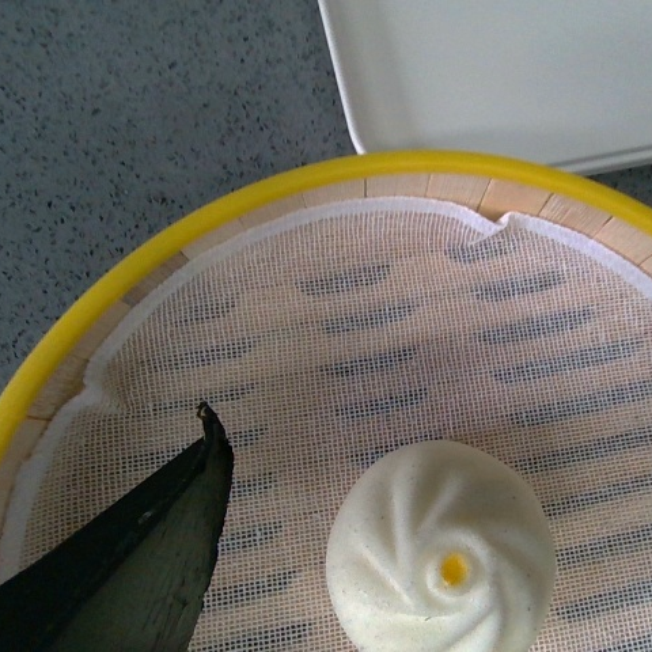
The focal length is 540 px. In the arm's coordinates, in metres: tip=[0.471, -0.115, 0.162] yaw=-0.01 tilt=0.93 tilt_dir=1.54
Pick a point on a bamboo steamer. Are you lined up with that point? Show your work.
Bamboo steamer: pixel (515, 170)
Where the gripper would land if lowered vertically: (437, 471)
Offset right in the picture ≈ 0.020 m
Offset up in the picture ≈ 0.076 m
Picture right, in the arm's axes = (cos(yaw), sin(yaw)) = (cos(-0.01), sin(-0.01)) = (1.000, -0.010)
Picture up, in the arm's axes = (-sin(yaw), cos(yaw)) = (0.010, 1.000)
Move = offset right × picture right + offset up × picture up = 0.020 × (1.000, -0.010) + 0.076 × (0.010, 1.000) = (0.021, 0.076) m
Goal = tip + move = (0.471, -0.115) + (0.021, 0.076) = (0.492, -0.039) m
Length of the move = √(0.021² + 0.076²) = 0.079 m
Lined up (within 0.02 m)? 0.079 ≥ 0.02, so no
